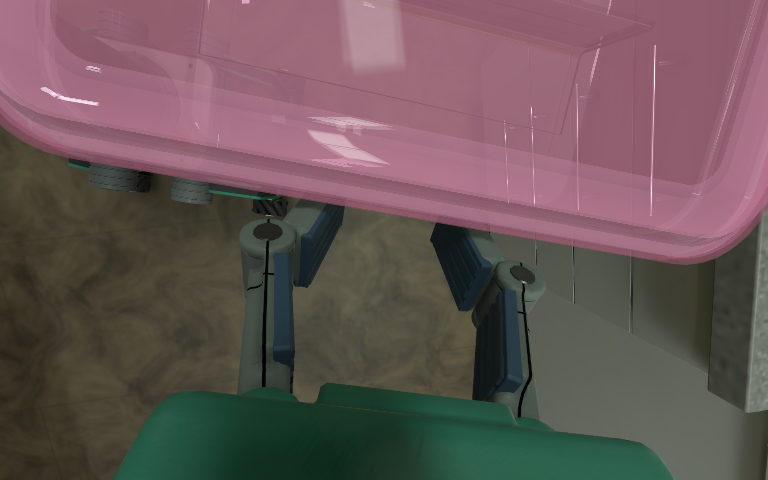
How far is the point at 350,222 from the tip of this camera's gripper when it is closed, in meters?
1.020

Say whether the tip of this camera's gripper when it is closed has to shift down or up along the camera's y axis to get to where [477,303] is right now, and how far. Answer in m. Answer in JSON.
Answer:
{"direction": "down", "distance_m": 0.028}

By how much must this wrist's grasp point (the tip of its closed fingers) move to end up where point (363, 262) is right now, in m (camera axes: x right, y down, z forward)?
(-0.078, 0.089, 1.036)

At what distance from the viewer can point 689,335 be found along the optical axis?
412 mm

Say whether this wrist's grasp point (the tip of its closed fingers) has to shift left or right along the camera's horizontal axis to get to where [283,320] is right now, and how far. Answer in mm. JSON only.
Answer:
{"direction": "left", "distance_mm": 25}

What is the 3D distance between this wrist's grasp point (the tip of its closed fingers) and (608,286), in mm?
568

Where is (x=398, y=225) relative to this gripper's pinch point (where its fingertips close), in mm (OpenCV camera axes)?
(49, -46, 1026)

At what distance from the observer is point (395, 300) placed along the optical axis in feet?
3.917

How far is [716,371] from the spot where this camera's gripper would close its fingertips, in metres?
0.459

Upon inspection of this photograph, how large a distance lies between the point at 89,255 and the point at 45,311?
25.7 centimetres

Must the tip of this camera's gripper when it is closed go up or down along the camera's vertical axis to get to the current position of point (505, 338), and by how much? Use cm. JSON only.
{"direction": "down", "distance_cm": 3.0}

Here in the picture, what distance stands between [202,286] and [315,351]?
468 mm

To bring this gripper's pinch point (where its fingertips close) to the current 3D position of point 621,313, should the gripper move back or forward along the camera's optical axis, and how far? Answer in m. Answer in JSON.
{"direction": "forward", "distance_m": 0.394}

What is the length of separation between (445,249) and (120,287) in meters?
1.373

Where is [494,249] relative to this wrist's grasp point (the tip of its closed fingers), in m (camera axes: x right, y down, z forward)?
(0.034, 0.010, -0.020)

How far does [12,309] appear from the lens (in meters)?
1.094

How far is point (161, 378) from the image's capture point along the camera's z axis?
1.170 metres

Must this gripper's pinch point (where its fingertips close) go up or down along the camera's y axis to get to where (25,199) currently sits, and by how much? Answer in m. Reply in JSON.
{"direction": "up", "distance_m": 0.126}

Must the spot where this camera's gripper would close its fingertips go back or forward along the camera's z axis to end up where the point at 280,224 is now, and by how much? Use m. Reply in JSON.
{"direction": "back", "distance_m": 0.034}

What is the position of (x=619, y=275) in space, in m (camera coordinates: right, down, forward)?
(0.381, 0.057, 0.515)
